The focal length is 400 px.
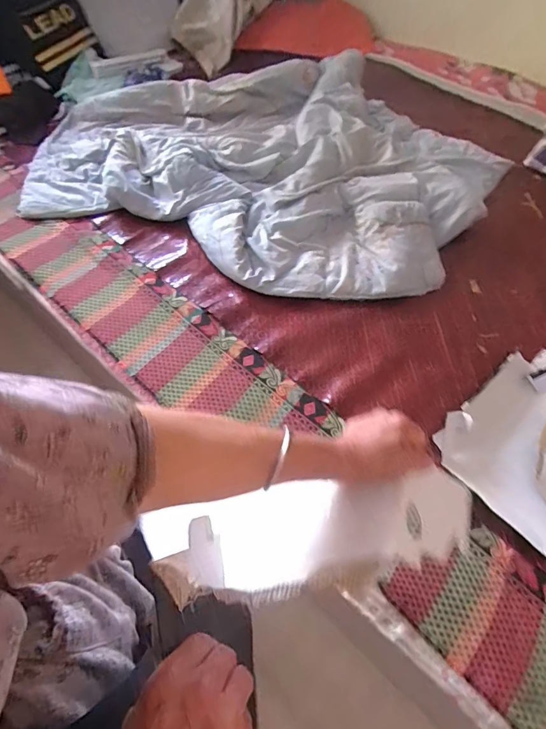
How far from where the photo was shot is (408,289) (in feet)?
3.152

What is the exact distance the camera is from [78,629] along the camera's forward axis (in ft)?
1.012

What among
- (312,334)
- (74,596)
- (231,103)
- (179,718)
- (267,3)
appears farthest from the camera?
(267,3)

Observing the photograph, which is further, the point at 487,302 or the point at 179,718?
the point at 487,302

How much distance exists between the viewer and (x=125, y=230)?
1068 mm

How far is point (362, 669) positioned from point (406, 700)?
0.129 m

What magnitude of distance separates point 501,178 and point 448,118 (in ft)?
1.426

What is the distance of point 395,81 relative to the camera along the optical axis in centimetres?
152.9

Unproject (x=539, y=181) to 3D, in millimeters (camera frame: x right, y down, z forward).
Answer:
(807, -553, 1216)

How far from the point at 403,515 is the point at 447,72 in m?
1.996

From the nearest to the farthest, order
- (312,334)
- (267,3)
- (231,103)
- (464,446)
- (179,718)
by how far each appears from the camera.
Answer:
(179,718), (464,446), (312,334), (231,103), (267,3)

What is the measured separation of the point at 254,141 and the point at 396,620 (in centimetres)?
119.5

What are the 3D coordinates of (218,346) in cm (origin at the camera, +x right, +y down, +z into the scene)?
(-11.9, -3.8, 88.0)

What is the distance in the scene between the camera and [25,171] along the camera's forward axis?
1190 millimetres

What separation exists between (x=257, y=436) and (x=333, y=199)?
2.872ft

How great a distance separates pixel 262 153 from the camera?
1158 mm

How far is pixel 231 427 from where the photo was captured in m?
0.336

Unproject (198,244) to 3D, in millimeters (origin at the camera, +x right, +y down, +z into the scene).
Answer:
(-193, -309, 1037)

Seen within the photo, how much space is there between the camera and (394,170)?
3.616ft

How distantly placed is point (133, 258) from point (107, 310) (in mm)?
181

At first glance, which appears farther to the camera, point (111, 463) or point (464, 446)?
point (464, 446)

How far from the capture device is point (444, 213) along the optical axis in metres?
1.042

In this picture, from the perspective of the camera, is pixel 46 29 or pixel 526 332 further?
pixel 46 29
